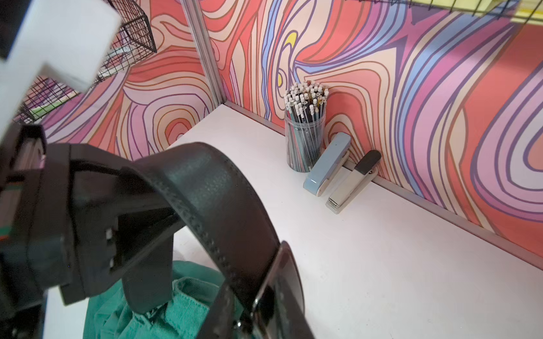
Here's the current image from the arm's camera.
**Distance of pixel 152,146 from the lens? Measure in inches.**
26 in

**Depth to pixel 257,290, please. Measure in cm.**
9 cm

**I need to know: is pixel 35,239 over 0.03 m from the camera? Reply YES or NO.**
YES

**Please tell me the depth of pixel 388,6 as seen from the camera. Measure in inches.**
13 in

